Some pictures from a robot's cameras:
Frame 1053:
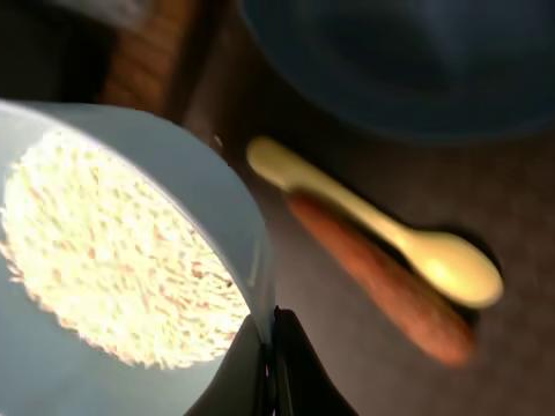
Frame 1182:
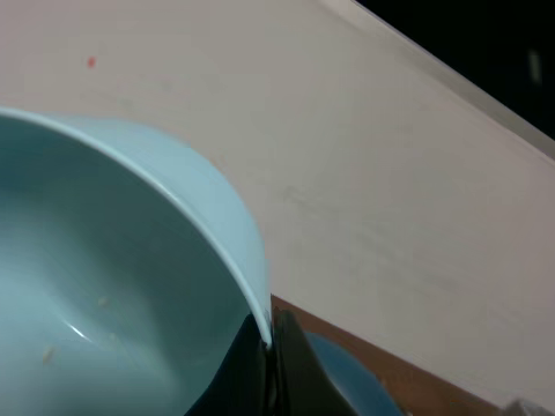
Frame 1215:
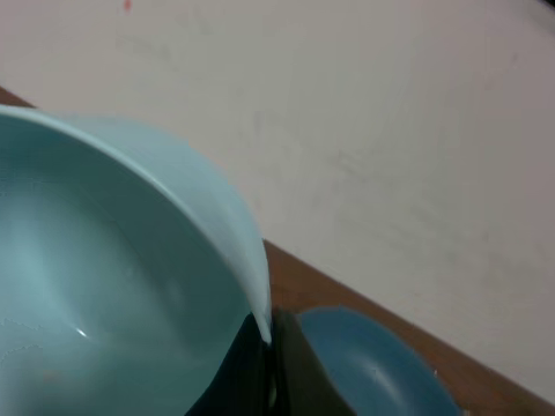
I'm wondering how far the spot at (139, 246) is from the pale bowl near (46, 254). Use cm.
3 cm
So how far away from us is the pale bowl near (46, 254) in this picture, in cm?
13 cm
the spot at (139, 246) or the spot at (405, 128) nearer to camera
the spot at (139, 246)
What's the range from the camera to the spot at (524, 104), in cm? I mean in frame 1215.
40 cm
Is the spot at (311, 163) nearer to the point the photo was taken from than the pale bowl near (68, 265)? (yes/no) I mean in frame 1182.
no
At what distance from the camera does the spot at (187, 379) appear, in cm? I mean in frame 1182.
14 cm
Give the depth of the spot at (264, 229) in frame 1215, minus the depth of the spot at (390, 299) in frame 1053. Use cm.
28 cm
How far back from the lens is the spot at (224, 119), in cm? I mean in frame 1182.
45 cm
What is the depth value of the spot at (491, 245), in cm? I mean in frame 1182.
53 cm
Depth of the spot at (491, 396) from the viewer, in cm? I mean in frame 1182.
64 cm
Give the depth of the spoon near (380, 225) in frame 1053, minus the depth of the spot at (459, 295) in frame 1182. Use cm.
-34 cm
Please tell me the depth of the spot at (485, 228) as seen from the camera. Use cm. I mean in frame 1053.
21 cm
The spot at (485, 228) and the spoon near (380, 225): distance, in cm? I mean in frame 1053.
6 cm
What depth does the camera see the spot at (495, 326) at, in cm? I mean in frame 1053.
21 cm
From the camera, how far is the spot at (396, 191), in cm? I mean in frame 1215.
45 cm
